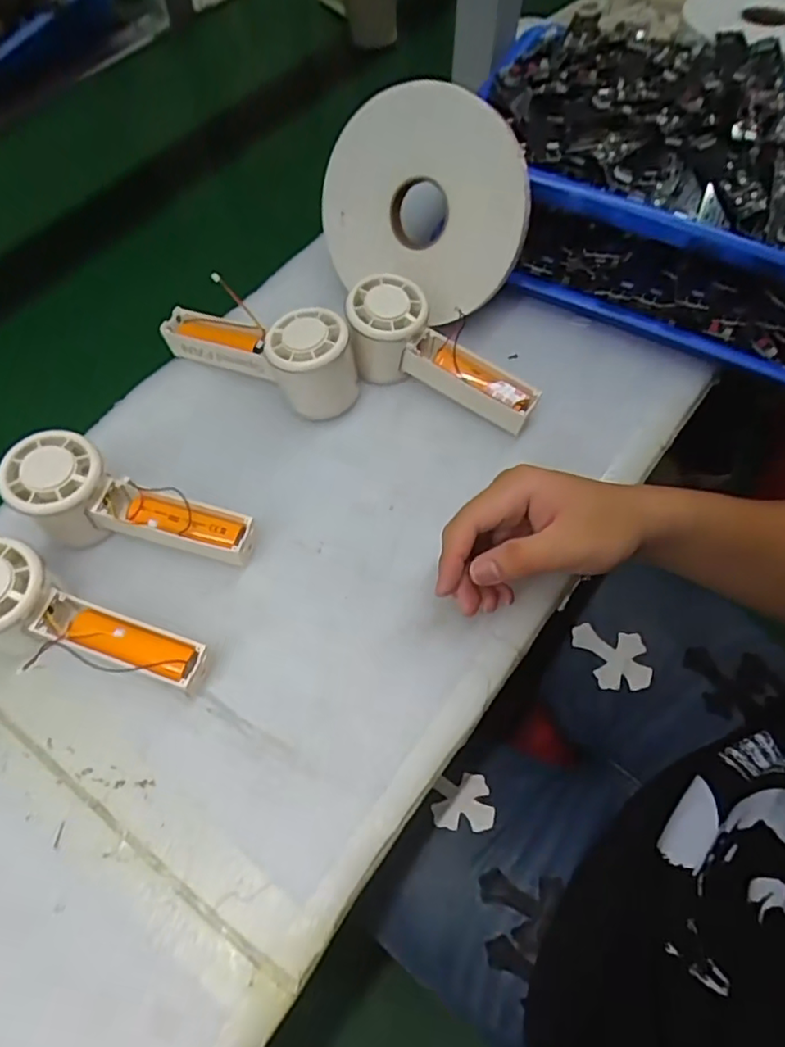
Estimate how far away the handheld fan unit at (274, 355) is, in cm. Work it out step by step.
Opposite edges: (173, 308), (358, 397)
Real size ≈ 14.9 cm
Size in pixels = √((358 − 173)² + (397 − 308)²) = 205 px
Focal length ≈ 600 px
Distance from the camera = focal length × real size ÷ size in pixels = 600 × 14.9 ÷ 205 = 43.6 cm
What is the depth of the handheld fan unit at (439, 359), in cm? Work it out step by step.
Opposite edges: (351, 289), (517, 435)
Real size ≈ 16.1 cm
Size in pixels = √((517 − 351)² + (435 − 289)²) = 221 px
Distance from the camera = focal length × real size ÷ size in pixels = 600 × 16.1 ÷ 221 = 43.7 cm
